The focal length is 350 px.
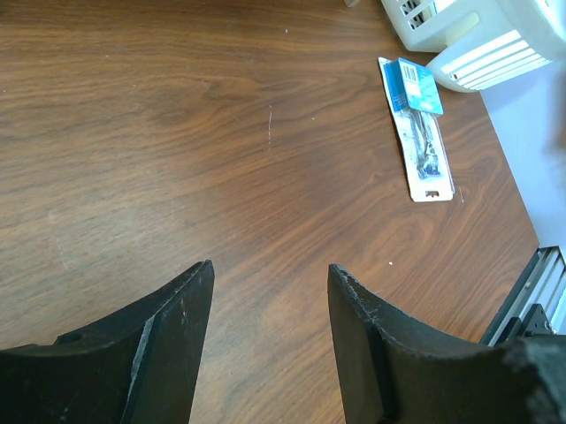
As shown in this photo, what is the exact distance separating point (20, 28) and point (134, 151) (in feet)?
0.319

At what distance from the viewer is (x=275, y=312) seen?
0.906ft

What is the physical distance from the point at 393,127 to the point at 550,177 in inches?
17.25

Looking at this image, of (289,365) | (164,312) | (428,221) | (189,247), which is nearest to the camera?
(164,312)

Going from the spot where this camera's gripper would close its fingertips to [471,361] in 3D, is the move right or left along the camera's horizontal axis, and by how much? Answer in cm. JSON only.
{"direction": "right", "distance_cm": 3.0}

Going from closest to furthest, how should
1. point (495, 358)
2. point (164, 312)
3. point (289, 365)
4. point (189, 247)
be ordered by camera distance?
point (495, 358)
point (164, 312)
point (189, 247)
point (289, 365)

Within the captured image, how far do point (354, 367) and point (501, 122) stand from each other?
2.483ft

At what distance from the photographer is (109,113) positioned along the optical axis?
0.234 meters

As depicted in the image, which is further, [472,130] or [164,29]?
[472,130]

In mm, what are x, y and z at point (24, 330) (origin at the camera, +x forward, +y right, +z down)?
(182, -141, 62)

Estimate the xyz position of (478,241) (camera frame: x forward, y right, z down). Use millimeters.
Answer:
(508, 282, 40)

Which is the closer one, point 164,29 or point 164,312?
point 164,312

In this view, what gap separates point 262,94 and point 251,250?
5.80 inches

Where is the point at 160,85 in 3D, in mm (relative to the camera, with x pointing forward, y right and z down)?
(261, -98, -99)

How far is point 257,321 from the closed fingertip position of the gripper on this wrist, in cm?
13.1

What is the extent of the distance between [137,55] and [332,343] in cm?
28.1

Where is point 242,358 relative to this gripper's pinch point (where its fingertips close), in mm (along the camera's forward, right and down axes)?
(103, -25, 80)

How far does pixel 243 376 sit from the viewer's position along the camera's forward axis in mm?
248

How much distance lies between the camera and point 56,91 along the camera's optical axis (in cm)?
21.7

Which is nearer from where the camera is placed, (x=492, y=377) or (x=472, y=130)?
(x=492, y=377)

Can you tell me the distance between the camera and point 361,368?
8.7 centimetres

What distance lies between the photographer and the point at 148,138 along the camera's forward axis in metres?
0.246

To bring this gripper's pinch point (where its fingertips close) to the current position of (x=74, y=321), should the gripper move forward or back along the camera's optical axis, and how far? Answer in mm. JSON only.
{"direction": "forward", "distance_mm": 48}

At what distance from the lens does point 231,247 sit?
10.45 inches

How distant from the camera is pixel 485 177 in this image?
574mm

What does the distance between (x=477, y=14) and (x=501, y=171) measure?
12.12 inches

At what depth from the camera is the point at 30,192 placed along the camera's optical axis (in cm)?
19.7
